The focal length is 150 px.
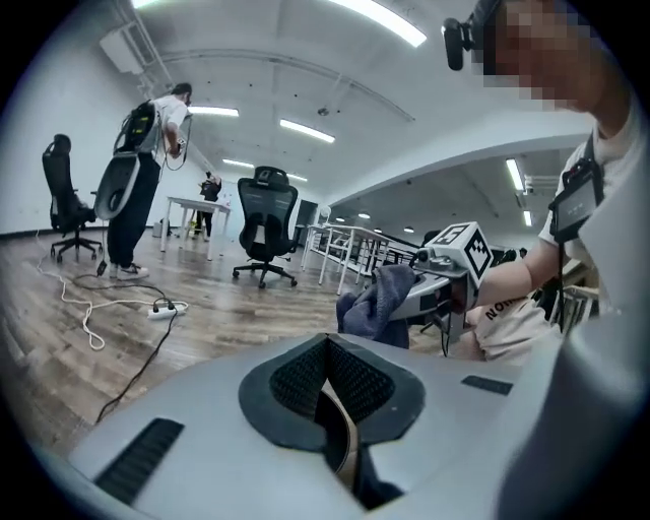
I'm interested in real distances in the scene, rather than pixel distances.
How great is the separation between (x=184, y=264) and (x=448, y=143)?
369.1 cm

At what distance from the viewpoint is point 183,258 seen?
1.556m

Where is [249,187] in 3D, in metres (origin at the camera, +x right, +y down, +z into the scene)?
(-0.616, -0.582, 1.093)

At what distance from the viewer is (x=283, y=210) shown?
1.231 meters

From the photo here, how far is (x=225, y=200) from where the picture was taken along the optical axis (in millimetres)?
1976

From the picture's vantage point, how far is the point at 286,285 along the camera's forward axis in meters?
1.599

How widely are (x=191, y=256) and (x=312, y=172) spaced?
4352 millimetres

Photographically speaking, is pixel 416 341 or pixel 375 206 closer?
pixel 416 341

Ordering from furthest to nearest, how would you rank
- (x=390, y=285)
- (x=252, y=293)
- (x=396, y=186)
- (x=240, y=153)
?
(x=240, y=153), (x=396, y=186), (x=252, y=293), (x=390, y=285)

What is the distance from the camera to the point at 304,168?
14.965 ft

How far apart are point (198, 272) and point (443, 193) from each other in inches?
188.83

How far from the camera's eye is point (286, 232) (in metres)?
1.377

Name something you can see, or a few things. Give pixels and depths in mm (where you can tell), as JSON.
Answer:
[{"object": "person", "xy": [141, 183]}, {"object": "cloth", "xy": [373, 304], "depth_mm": 175}]

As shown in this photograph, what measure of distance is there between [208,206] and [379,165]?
3412mm

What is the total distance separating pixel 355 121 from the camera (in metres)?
2.386

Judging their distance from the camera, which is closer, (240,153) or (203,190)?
(203,190)

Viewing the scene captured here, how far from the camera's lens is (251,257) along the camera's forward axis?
135.5 cm

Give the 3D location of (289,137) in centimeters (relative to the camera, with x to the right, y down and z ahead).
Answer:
(-95.1, -322.5, 336.9)
